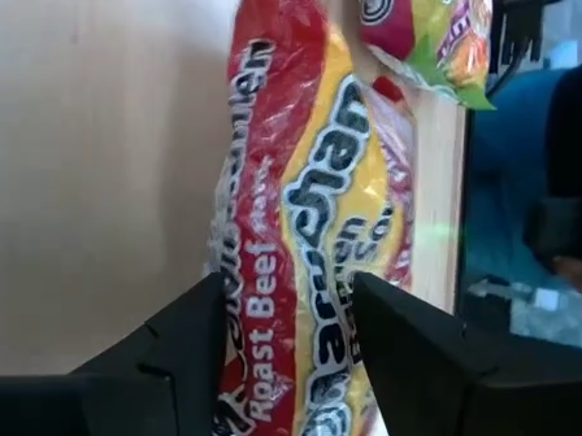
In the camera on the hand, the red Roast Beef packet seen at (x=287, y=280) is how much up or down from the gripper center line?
1.4 centimeters up

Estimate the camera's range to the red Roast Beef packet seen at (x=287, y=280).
around 8.7 centimeters

